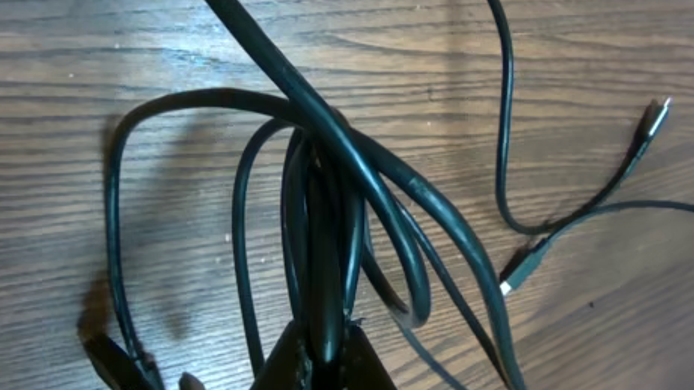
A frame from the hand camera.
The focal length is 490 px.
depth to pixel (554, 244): 30 cm.
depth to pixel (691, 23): 32 cm.
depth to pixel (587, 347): 34 cm.
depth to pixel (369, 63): 23 cm.
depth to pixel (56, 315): 19 cm.
